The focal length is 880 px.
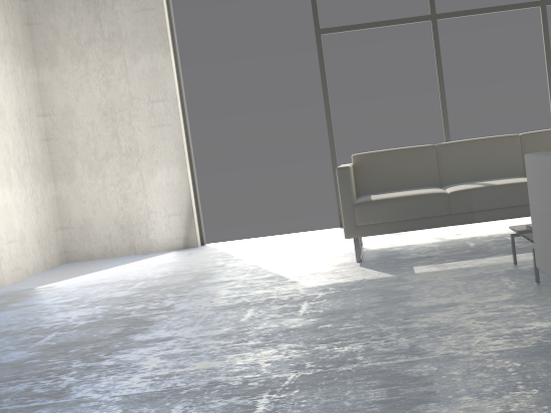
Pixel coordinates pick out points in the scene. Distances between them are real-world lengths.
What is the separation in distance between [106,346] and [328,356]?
3.86ft

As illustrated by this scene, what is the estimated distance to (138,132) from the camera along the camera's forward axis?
7.89 m

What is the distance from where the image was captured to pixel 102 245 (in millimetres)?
7990

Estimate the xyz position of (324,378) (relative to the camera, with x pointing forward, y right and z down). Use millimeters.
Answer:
(2723, 151, 534)

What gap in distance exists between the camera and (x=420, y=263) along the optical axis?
496cm

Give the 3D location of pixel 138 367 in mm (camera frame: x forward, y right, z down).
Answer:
(3272, -495, 590)

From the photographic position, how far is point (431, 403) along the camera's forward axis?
2300mm

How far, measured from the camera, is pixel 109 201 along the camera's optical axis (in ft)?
26.1

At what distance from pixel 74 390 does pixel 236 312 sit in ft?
3.99

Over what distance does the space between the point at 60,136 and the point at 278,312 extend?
4.52 m

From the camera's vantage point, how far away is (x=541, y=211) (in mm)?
3028

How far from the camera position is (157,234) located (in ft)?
26.0

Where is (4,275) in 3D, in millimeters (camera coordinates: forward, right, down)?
(6782, -2002, 515)

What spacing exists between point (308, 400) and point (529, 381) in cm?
62

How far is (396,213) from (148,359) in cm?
233

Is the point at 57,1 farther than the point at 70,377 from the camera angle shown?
Yes

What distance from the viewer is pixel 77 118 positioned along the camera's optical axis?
312 inches

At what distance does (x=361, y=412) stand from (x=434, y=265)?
2588 mm

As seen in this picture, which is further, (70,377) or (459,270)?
(459,270)

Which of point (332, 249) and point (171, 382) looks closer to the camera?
point (171, 382)

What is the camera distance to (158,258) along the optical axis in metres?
7.36

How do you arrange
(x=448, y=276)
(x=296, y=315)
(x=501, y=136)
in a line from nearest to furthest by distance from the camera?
(x=296, y=315) < (x=448, y=276) < (x=501, y=136)

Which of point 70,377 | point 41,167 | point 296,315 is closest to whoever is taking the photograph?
point 70,377
